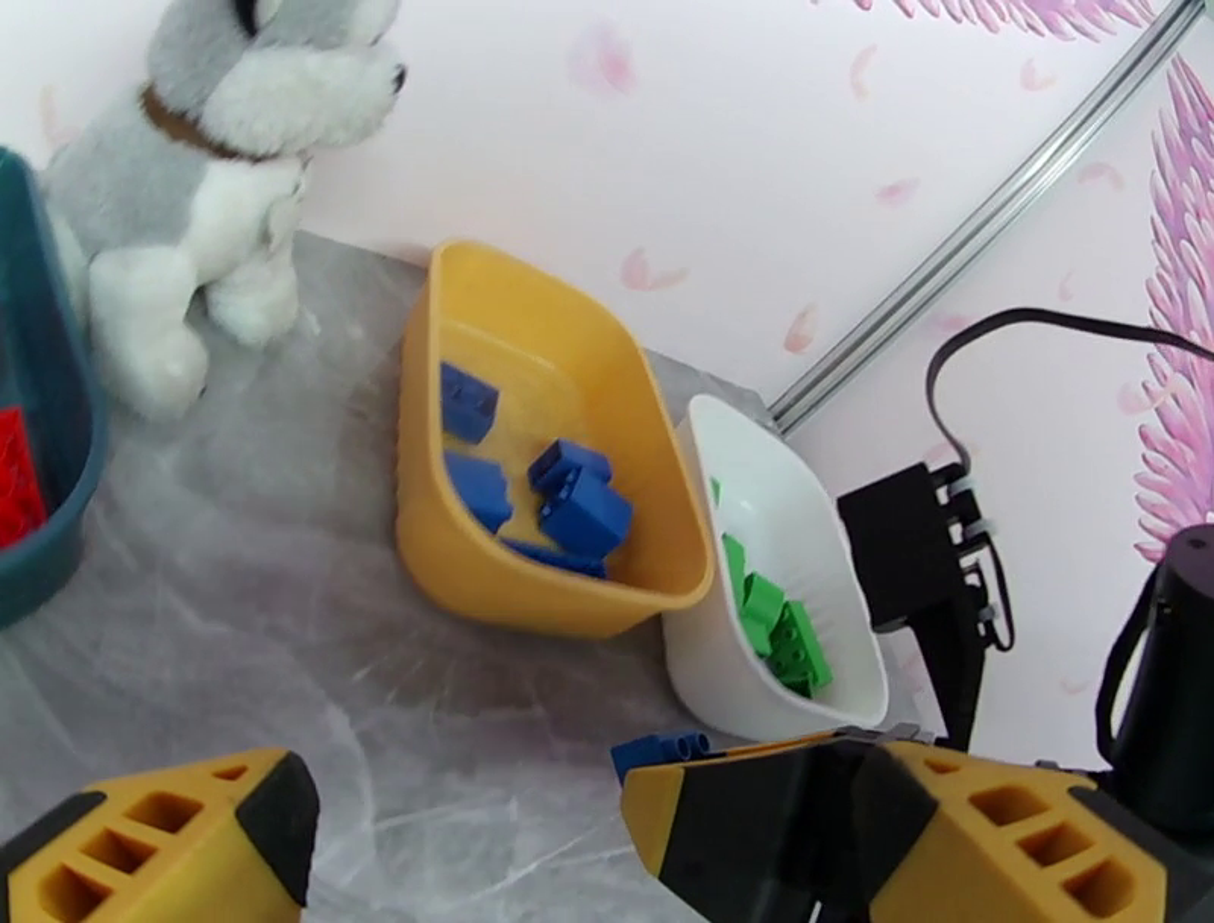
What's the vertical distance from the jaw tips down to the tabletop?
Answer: 16cm
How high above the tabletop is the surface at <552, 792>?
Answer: 0cm
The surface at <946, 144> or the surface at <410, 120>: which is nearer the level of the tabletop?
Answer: the surface at <410, 120>
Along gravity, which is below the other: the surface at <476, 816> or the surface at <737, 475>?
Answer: the surface at <476, 816>
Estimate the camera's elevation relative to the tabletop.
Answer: 24cm
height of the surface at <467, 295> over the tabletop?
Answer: 3cm
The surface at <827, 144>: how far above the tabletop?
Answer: 26cm
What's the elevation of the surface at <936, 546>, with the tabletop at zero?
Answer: 19cm
